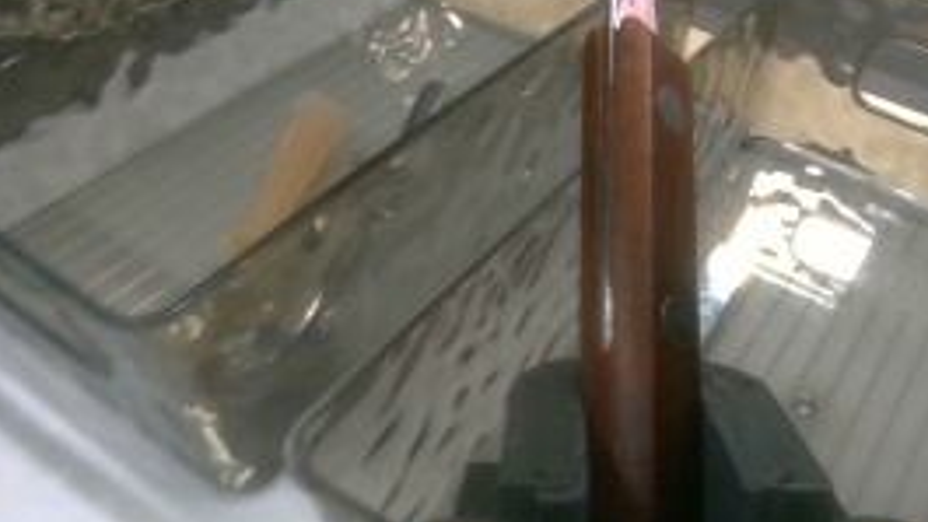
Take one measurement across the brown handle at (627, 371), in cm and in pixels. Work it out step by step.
Real size: about 1.2 cm
Opposite edges: (583, 371), (698, 371)
Apparent size = 698 - 583 = 115 px
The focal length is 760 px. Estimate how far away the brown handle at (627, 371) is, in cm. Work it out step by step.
Distance = focal length * real size / apparent size = 760 * 1.2 / 115 = 7.9 cm
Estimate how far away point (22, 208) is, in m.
0.270
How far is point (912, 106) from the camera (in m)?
0.291
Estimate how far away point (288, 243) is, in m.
0.174
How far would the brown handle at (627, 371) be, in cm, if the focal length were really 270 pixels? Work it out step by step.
Distance = focal length * real size / apparent size = 270 * 1.2 / 115 = 2.8 cm
